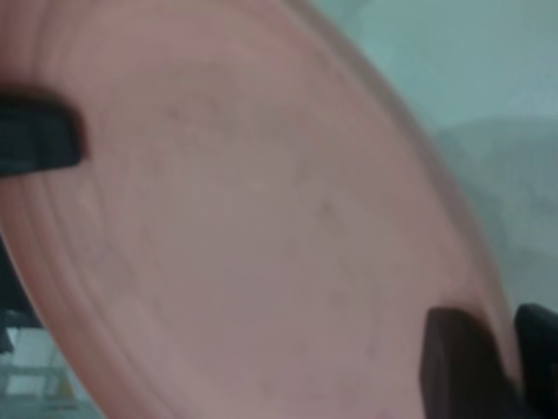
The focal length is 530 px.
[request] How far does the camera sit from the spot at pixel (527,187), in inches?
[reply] 8.6
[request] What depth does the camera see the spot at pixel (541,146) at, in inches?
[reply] 8.6
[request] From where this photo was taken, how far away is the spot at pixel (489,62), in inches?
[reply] 9.7
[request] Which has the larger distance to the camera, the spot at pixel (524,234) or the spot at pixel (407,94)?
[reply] spot at pixel (407,94)
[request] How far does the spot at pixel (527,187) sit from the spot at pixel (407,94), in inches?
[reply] 3.5
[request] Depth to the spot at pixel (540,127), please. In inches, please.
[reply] 8.7
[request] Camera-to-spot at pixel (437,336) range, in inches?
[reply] 4.5
